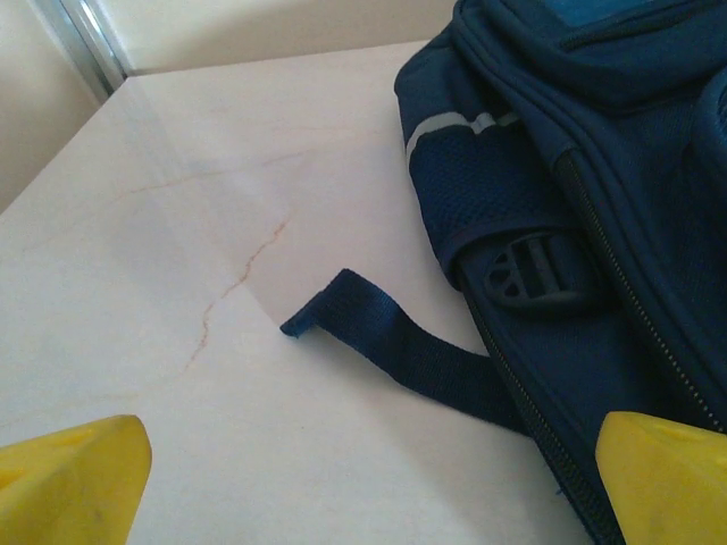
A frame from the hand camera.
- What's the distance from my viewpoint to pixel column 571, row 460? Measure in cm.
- Around 12 cm
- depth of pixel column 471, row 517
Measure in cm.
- Around 14 cm
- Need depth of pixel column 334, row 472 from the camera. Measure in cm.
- Around 15 cm
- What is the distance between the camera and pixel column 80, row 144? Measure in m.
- Around 0.35 m
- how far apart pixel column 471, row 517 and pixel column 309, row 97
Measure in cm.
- Around 31 cm
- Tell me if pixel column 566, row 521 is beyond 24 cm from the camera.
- Nope
